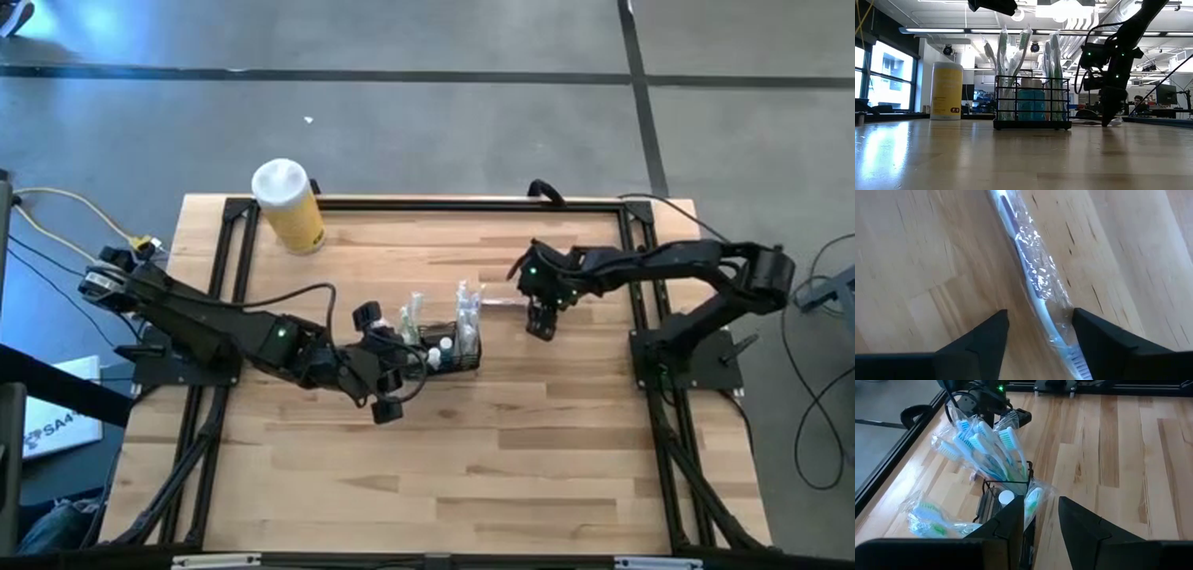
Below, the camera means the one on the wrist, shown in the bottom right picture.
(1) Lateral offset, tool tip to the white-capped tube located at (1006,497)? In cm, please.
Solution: left 3.7
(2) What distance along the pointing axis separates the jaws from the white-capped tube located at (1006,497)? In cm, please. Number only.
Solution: 12.2
